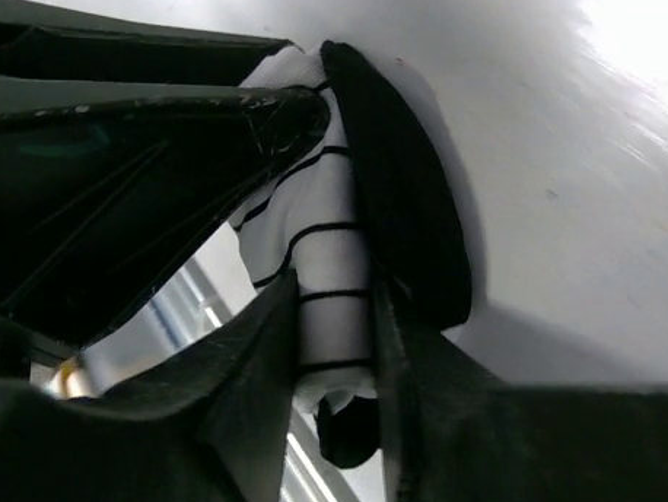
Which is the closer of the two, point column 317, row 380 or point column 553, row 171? point column 553, row 171
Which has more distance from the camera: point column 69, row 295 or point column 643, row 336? point column 69, row 295
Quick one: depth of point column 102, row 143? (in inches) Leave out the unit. 4.6
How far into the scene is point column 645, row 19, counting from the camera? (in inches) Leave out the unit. 3.0
